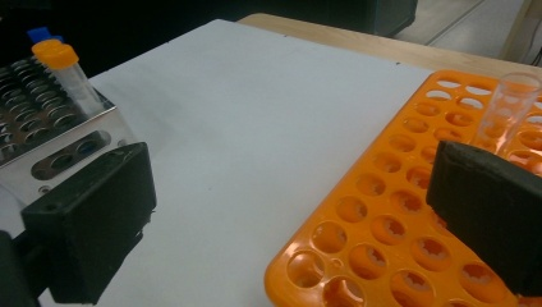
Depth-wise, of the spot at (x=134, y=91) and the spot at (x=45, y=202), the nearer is the spot at (x=45, y=202).
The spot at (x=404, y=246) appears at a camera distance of 0.144 metres.
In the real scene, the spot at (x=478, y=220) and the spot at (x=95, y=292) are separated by 0.092 metres, point to point.
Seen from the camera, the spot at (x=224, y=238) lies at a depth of 0.219 metres.
